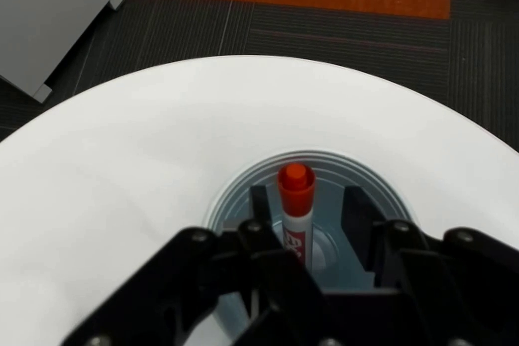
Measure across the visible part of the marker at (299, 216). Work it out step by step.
Actual size ≈ 1.5 cm
Endpoints: (282, 216), (312, 216)
Apparent size = 312 − 282 = 30 px
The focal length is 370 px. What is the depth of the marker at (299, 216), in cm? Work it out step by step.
Depth = focal length × actual size / apparent size = 370 × 1.5 / 30 = 18.5 cm
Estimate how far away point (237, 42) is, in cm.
115.7
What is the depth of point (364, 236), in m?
0.140
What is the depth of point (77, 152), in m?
0.309
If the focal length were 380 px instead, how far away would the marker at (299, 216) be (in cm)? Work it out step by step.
Depth = focal length × actual size / apparent size = 380 × 1.5 / 30 = 19.0 cm
